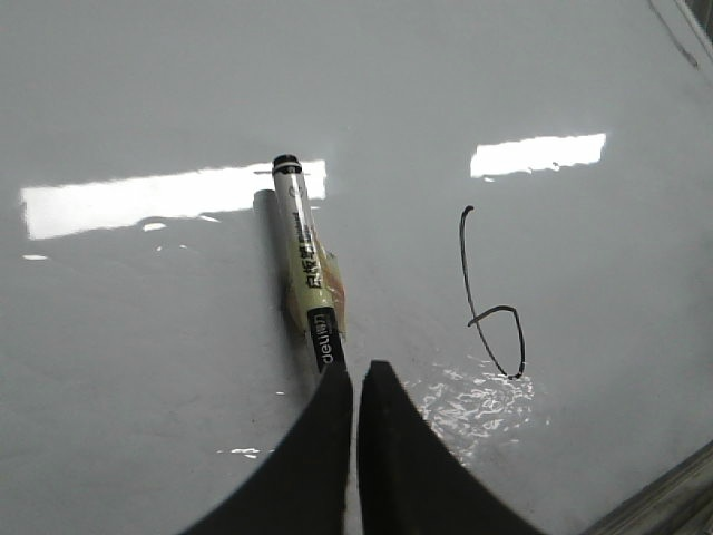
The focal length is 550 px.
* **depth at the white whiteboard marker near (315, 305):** 23.4 cm
